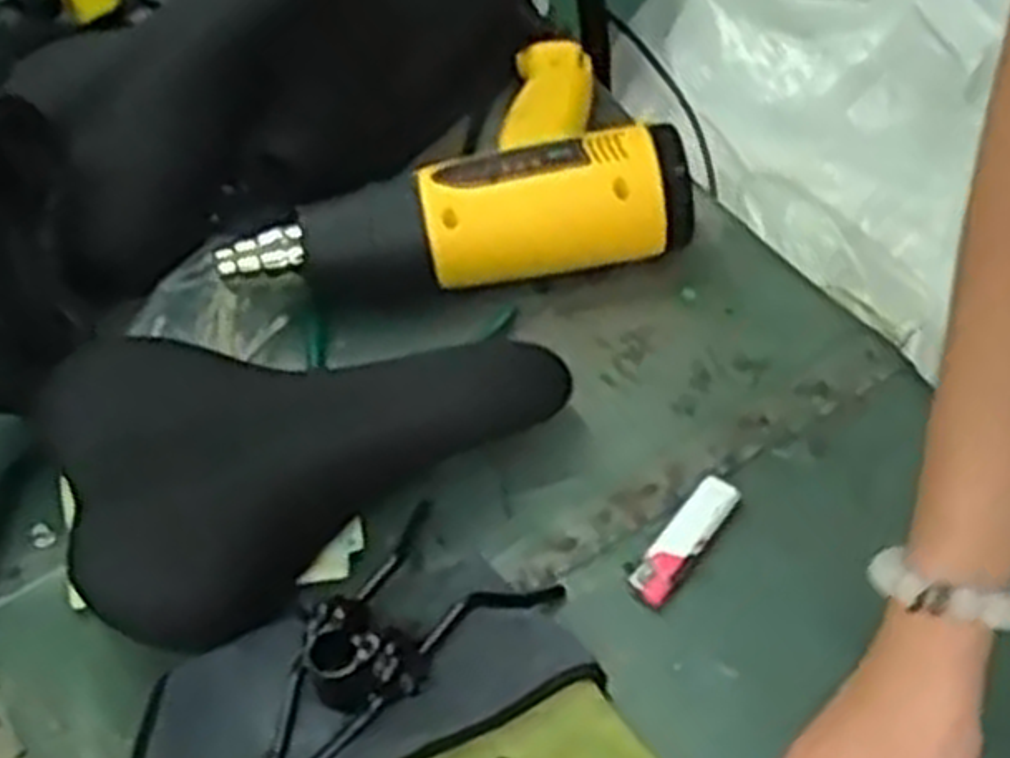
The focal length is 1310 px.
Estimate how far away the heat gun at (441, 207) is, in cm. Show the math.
Endpoints: (213, 253), (688, 165)
Real size: about 29.1 cm
Apparent size = sqrt((688 - 213)^2 + (253 - 165)^2) = 483 px
Depth = focal length * real size / apparent size = 1310 * 29.1 / 483 = 78.9 cm
